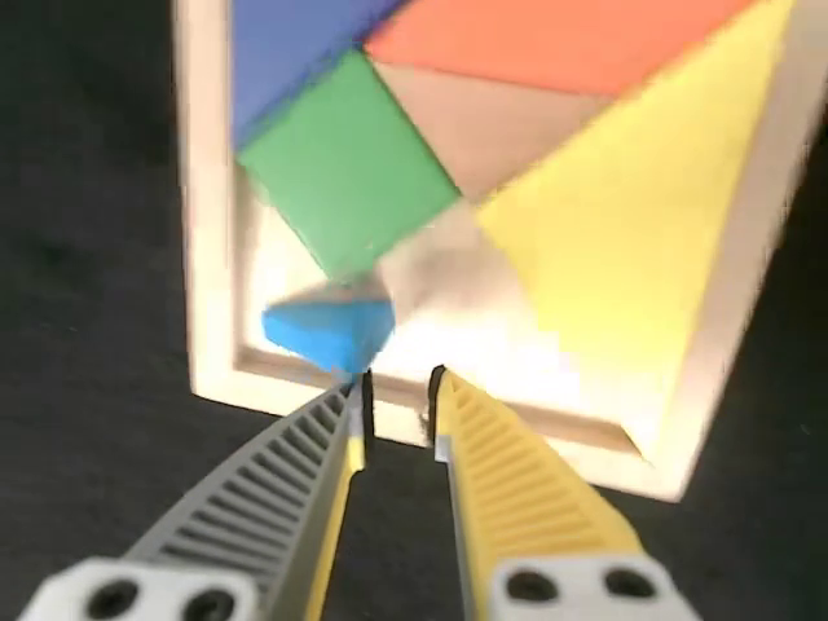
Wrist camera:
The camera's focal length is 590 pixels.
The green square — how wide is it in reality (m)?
approximately 0.036 m

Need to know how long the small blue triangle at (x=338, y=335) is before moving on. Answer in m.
approximately 0.030 m

